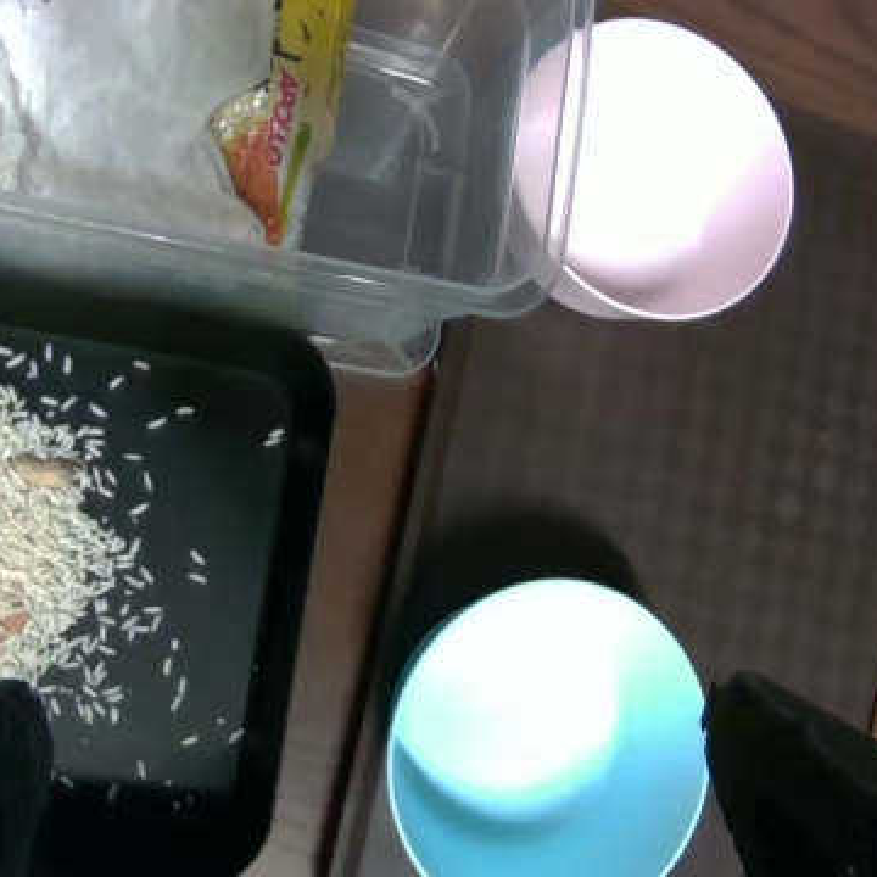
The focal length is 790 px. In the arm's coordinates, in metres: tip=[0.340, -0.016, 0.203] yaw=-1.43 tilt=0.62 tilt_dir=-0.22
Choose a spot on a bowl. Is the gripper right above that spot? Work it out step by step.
Bowl: at (546, 746)
Going straight down, the gripper lands at: (232, 591)
Offset right in the image: about 0.127 m
Offset up in the image: about -0.063 m
Image right, in the arm's axes = (cos(yaw), sin(yaw)) = (cos(-1.43), sin(-1.43)) = (0.140, -0.990)
Image up, in the arm's axes = (-sin(yaw), cos(yaw)) = (0.990, 0.140)
Move = offset right * image right + offset up * image up = 0.127 * (0.140, -0.990) + (-0.063) * (0.990, 0.140) = (-0.045, -0.135) m
New position = tip + move = (0.340, -0.016) + (-0.045, -0.135) = (0.295, -0.151) m
Distance to move = sqrt((-0.045)^2 + (-0.135)^2) = 0.142 m
Lined up (within 0.02 m)? 0.142 >= 0.02, so no
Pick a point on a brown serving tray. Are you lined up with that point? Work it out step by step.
Brown serving tray: at (671, 461)
Going straight down, the gripper lands at: (232, 591)
Offset right in the image: about 0.188 m
Offset up in the image: about 0.054 m
Image right, in the arm's axes = (cos(yaw), sin(yaw)) = (cos(-1.43), sin(-1.43)) = (0.140, -0.990)
Image up, in the arm's axes = (-sin(yaw), cos(yaw)) = (0.990, 0.140)
Move = offset right * image right + offset up * image up = 0.188 * (0.140, -0.990) + 0.054 * (0.990, 0.140) = (0.080, -0.179) m
New position = tip + move = (0.340, -0.016) + (0.080, -0.179) = (0.420, -0.195) m
Distance to move = sqrt(0.080^2 + (-0.179)^2) = 0.196 m
Lined up (within 0.02 m)? 0.196 >= 0.02, so no
